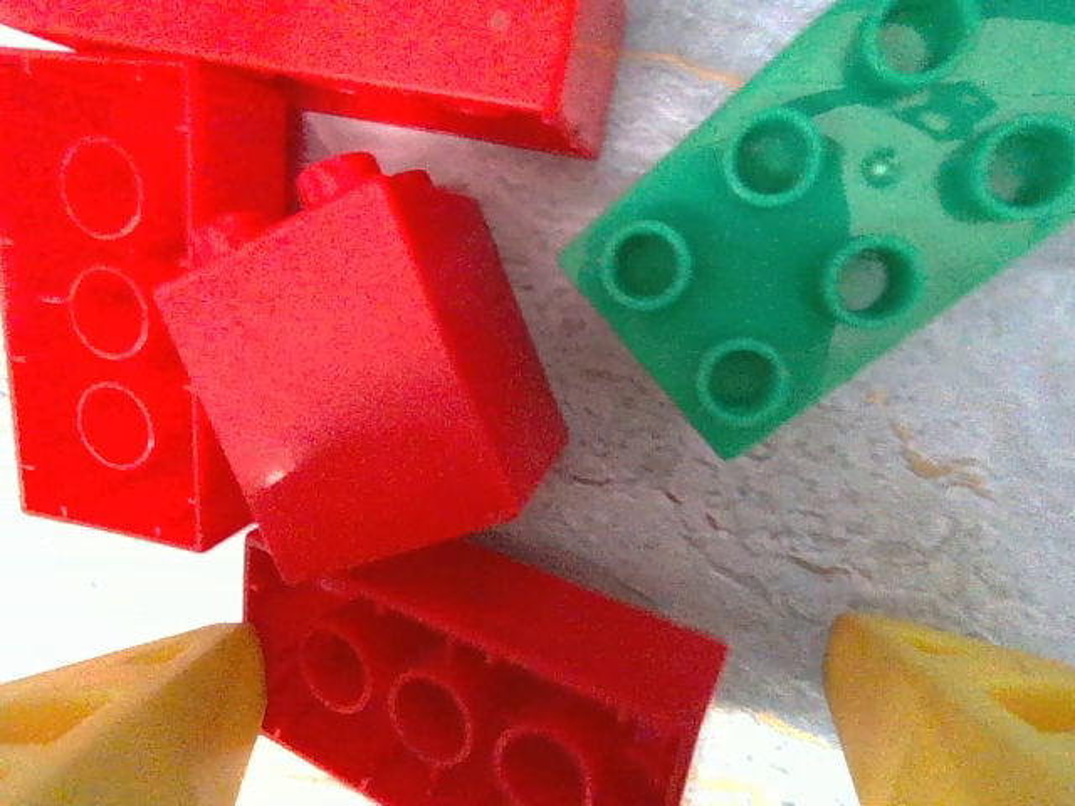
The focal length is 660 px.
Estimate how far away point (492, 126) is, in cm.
7.7
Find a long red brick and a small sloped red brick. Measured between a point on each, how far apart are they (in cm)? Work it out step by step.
Long red brick: pixel (489, 689), depth ≈ 8.2 cm
Small sloped red brick: pixel (363, 370), depth ≈ 7.0 cm
Difference in the image plane ≈ 4.1 cm
Depth difference = 8.2 − 7.0 = 1.2 cm
Total distance = √(difference in the image plane² + depth difference²) = √(4.1² + 1.2²) = 4.3 cm
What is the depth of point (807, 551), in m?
0.095
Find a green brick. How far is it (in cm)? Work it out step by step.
Location: (823, 220)
Edges: (762, 69), (956, 301)
Span in the image = √((956 − 762)² + (301 − 69)²) = 302 px
Physical span ≈ 3.1 cm
Distance = focal length × physical span / span in the image = 660 × 3.1 / 302 = 6.8 cm
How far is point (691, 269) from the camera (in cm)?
6.8
